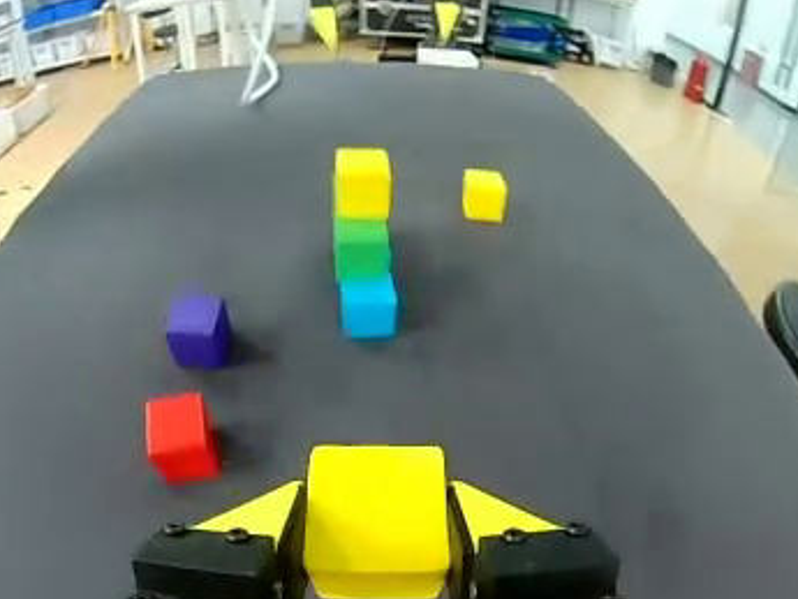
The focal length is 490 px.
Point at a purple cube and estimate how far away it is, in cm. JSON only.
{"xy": [200, 329], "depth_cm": 25.3}
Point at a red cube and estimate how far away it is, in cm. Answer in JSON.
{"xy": [181, 435], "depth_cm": 20.5}
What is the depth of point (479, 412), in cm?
26.1
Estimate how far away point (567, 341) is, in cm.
30.3
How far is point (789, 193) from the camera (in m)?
2.429
